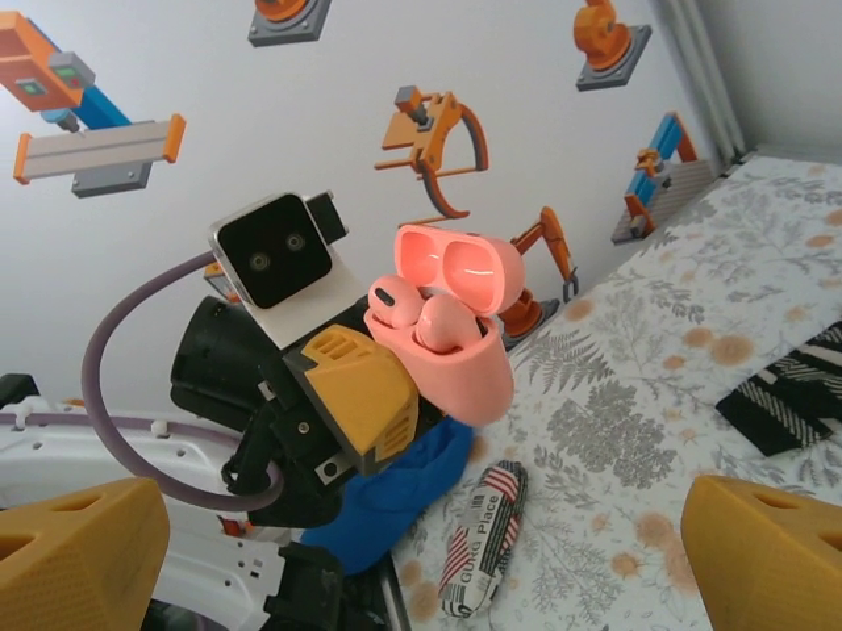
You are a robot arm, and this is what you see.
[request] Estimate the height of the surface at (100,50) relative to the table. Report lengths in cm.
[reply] 58.6
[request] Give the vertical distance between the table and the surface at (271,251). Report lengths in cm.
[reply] 39.7
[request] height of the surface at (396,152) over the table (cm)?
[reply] 30.4
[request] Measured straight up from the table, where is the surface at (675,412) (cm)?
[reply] 0.0
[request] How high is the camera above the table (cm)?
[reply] 44.1
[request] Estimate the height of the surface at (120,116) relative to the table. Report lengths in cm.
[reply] 53.0
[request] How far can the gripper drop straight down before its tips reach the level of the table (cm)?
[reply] 37.6
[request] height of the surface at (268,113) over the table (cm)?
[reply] 43.6
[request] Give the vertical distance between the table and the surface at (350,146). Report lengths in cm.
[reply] 34.7
